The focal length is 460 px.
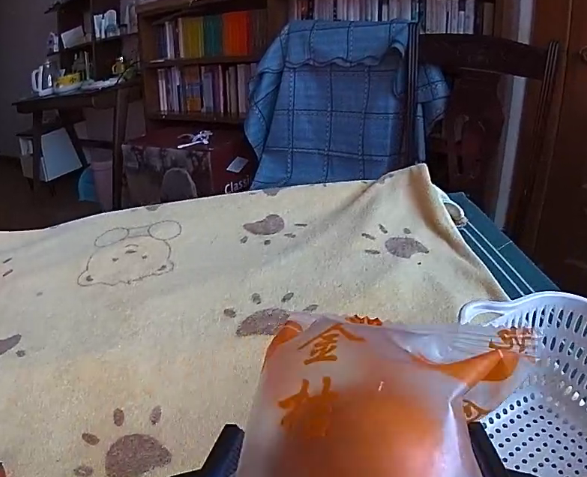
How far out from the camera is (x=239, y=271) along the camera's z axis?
0.42m

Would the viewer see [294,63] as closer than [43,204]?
Yes

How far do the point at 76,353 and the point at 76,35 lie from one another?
9.652ft

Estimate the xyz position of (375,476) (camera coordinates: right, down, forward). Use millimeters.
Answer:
(16, 47, 83)

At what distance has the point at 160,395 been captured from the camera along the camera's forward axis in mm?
294

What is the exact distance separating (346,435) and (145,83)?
2.29 meters

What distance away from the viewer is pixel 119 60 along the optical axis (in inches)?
95.94

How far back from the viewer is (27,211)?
271.6 cm

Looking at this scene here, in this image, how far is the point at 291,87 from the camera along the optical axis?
1.43 metres

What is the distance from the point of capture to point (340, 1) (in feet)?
4.78

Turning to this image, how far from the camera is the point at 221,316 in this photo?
0.36 m

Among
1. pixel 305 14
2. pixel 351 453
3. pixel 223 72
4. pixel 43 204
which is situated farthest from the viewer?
pixel 43 204

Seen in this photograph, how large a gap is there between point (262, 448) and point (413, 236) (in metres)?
0.40

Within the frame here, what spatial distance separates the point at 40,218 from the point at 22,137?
2.816 feet

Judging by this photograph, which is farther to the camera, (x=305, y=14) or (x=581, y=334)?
(x=305, y=14)

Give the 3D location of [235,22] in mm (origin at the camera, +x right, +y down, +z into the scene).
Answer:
(-261, -901, 1770)

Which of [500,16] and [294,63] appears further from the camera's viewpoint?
[294,63]

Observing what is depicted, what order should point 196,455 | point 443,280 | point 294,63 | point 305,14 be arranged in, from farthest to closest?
point 305,14, point 294,63, point 443,280, point 196,455

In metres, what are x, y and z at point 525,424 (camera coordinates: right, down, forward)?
(0.150, 0.118, 0.255)

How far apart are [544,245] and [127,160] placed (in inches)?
66.16

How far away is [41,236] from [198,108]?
164.3cm

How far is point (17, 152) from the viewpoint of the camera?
12.683 ft

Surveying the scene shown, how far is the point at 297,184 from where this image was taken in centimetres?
151.2
